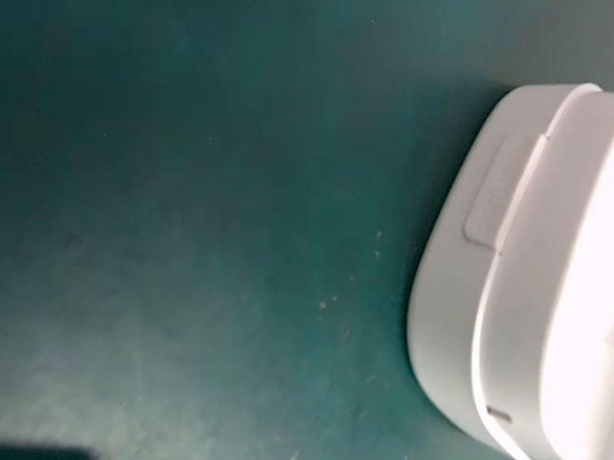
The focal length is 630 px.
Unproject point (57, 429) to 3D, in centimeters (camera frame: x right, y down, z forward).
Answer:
(-3.2, 2.5, 9.9)

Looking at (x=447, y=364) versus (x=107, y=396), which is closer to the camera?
(x=107, y=396)

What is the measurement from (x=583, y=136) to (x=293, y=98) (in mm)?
69

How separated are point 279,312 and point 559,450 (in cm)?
7.0

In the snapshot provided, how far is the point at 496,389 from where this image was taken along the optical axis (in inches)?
5.26

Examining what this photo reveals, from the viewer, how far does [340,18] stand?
0.118 metres

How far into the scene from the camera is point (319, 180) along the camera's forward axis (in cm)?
12.2

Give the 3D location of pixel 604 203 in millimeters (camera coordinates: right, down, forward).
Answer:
(67, -5, 131)

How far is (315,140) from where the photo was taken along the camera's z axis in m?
0.119

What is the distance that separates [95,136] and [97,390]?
3.4 cm

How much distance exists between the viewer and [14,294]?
0.302 ft

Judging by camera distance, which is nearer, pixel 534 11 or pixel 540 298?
pixel 540 298

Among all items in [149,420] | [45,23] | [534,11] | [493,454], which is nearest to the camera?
[45,23]

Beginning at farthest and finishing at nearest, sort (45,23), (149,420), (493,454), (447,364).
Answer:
(493,454)
(447,364)
(149,420)
(45,23)

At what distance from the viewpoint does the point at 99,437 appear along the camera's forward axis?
10.3 cm

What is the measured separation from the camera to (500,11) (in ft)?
0.500

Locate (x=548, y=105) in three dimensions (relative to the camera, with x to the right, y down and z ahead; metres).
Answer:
(0.059, -0.029, 0.144)

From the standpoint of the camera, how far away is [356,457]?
0.474ft

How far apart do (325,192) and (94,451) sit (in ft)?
0.176

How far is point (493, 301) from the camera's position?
0.132 meters

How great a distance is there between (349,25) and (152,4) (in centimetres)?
3.9

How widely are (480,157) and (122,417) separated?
0.091m

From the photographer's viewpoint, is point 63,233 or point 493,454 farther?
point 493,454
